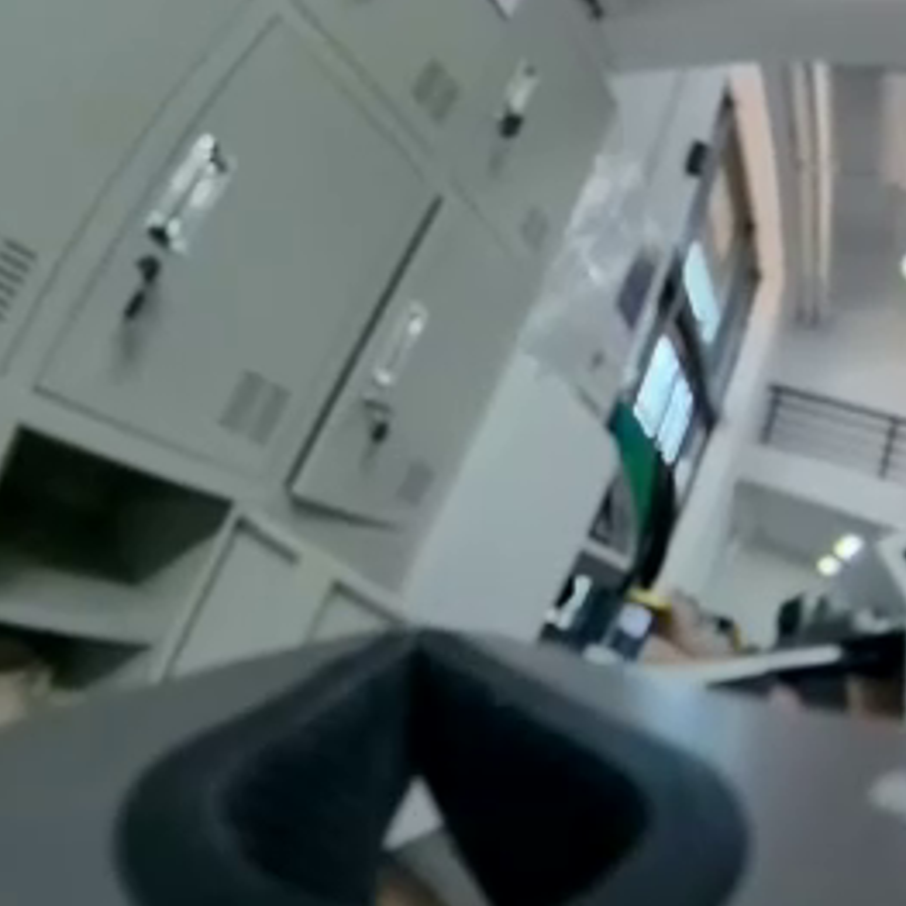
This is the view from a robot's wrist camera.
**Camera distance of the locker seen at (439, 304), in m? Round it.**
0.68 metres from the camera.

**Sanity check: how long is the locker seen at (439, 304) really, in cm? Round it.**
Looks like 43 centimetres.

